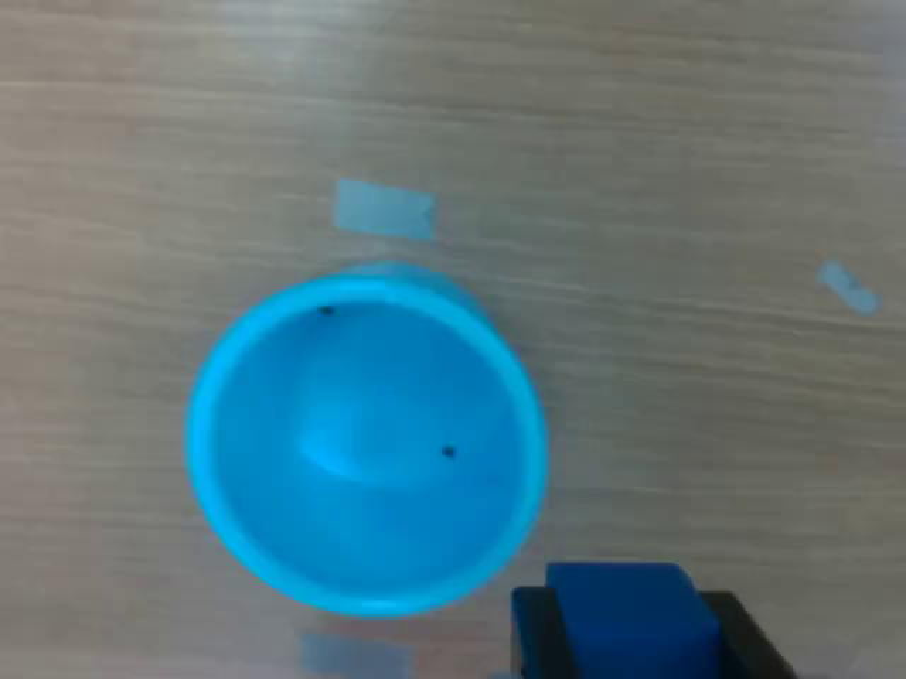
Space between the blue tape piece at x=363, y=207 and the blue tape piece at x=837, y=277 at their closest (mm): 131
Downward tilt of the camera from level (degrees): 74
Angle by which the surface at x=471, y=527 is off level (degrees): 88
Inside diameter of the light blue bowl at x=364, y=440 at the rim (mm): 90
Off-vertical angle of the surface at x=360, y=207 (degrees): 90
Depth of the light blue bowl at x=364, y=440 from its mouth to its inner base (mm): 71
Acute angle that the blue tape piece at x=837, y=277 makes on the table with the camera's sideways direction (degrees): 40
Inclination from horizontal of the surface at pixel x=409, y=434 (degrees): 5
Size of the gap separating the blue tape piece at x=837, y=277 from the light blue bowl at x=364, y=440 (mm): 108
